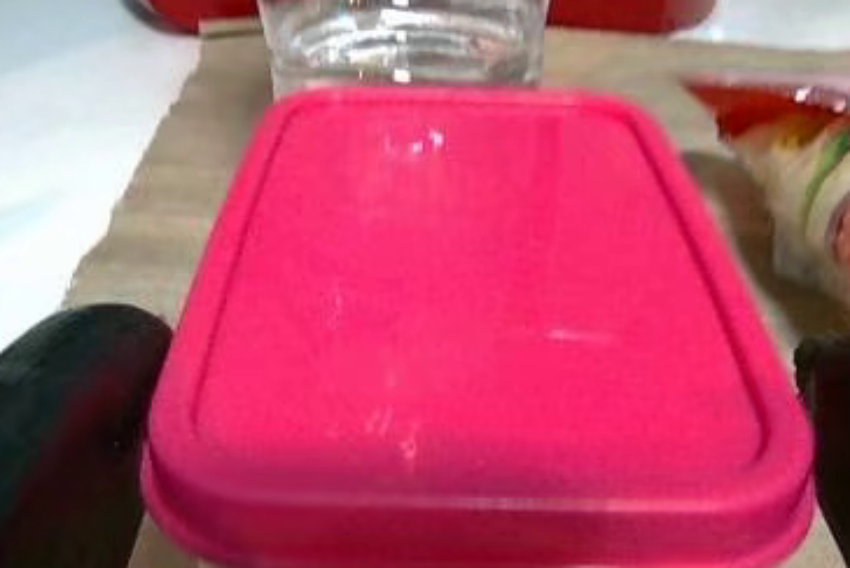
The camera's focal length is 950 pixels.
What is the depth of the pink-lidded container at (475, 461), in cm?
8.3
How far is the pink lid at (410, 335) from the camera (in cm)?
9.7
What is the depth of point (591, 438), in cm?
8.5
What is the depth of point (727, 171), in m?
0.27
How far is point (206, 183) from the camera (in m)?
0.27
